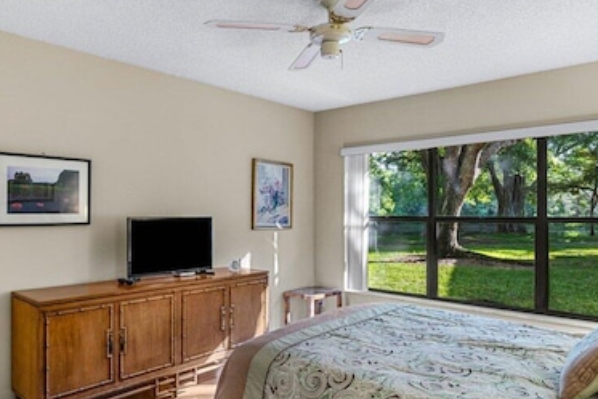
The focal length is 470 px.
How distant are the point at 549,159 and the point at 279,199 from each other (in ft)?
8.08

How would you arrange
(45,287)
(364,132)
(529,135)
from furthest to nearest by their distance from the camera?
1. (364,132)
2. (529,135)
3. (45,287)

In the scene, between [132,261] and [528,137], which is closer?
[132,261]

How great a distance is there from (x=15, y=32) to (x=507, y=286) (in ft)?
15.2

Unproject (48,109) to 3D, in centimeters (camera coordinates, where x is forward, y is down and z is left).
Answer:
(318, -61, 172)

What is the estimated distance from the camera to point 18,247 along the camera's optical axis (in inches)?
118

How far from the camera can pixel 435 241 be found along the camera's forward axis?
15.3 ft

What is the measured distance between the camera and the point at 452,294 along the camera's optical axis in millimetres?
4817

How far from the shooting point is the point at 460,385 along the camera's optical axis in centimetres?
185

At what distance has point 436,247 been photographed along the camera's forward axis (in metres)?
4.67

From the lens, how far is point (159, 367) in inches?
127

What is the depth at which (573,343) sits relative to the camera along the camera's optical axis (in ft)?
7.96

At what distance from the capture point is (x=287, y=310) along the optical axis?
488cm

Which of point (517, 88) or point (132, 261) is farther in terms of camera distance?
point (517, 88)

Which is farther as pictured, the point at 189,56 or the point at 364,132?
the point at 364,132

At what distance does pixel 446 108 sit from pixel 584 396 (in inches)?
124

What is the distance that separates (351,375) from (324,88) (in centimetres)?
298

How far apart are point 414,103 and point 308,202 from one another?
5.01 feet

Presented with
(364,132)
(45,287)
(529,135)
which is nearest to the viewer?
(45,287)

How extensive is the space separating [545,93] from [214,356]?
336cm

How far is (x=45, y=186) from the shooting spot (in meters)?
3.12

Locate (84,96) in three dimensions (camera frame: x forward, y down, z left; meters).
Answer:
(3.36, -0.74, 1.56)

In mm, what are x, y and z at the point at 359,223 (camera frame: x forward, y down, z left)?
(5016, 261, -632)
